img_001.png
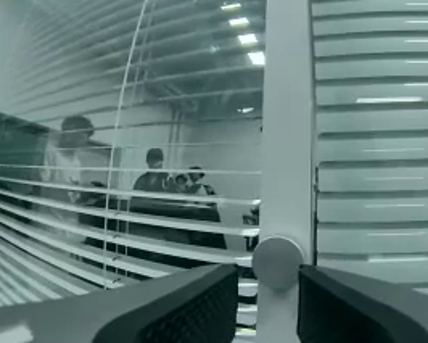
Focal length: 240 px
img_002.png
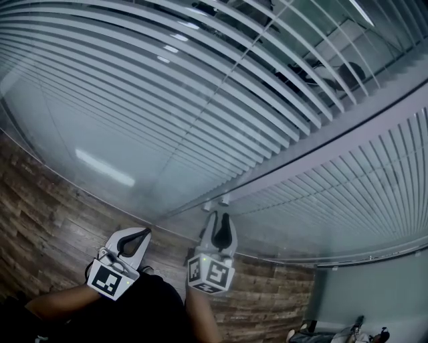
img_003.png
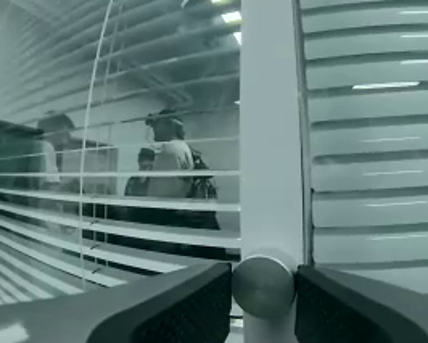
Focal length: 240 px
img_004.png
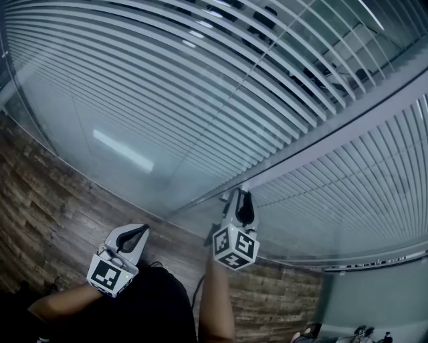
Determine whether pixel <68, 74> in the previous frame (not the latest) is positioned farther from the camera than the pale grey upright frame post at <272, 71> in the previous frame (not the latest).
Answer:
Yes.
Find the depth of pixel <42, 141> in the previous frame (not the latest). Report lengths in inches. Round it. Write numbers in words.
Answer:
Eleven inches.
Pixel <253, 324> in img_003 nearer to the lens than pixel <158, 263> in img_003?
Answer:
Yes.
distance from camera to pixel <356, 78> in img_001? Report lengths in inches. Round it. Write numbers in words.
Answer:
Six inches.
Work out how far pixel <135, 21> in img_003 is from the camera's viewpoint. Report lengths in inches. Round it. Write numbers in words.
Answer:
Eight inches.
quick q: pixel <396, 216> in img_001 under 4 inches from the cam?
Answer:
No.
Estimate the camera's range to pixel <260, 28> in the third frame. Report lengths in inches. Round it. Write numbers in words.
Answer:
Five inches.
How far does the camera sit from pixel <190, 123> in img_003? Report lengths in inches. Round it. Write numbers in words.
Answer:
Seven inches.
